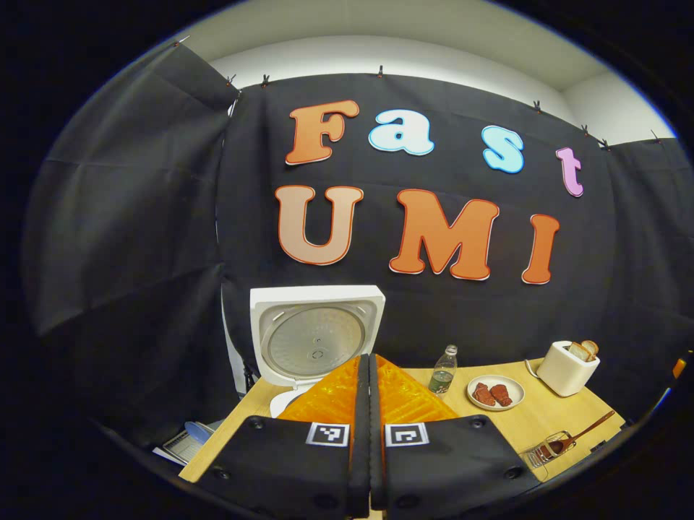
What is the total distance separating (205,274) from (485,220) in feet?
3.409

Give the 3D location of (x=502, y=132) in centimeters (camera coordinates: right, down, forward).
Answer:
(59.4, -57.7, 61.7)

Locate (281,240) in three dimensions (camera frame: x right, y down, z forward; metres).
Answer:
(-0.232, -0.076, 0.792)

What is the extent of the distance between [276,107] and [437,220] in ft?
2.835

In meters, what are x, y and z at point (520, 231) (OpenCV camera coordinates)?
(0.602, -0.117, 0.638)

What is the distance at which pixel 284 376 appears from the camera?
1.189ft

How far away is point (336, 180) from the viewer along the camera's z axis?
2.431ft

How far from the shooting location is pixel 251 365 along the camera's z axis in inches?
36.49

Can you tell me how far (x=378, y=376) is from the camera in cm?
10.8

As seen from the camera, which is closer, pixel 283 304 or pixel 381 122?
pixel 283 304

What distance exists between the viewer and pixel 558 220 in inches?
23.55

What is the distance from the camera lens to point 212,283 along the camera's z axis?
32.30 inches

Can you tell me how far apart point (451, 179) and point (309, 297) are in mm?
648

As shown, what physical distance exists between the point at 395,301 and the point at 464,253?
0.291m

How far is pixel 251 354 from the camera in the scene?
0.919 meters

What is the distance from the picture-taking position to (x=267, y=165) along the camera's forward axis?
30.93 inches

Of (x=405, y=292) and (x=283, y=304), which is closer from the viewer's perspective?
(x=283, y=304)

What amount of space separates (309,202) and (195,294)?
1.868 ft

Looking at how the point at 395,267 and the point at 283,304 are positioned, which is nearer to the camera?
the point at 283,304

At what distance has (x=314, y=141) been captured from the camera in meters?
0.744

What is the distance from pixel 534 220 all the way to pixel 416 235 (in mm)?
470

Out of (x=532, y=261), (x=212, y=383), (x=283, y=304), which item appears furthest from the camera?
(x=212, y=383)

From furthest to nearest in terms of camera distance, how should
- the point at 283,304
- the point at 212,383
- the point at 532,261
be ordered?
1. the point at 212,383
2. the point at 532,261
3. the point at 283,304
